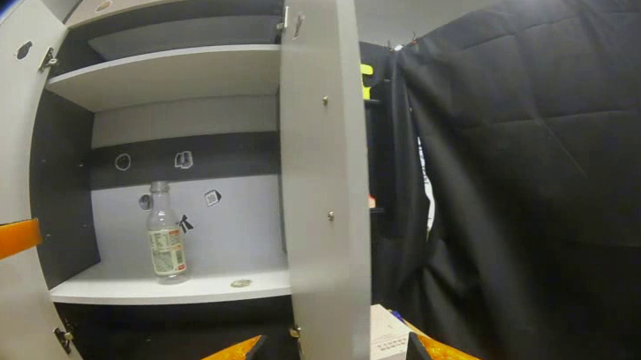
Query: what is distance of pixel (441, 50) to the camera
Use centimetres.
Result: About 94.5 cm.
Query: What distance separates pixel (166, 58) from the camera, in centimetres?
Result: 38.5 cm.
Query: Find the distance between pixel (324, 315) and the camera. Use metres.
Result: The depth is 0.245 m.
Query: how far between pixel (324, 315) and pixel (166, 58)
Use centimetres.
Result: roughly 49.0 cm
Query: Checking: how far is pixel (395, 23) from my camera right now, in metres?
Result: The camera is 1.317 m from pixel (395, 23).
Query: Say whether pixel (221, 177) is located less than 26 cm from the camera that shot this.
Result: no
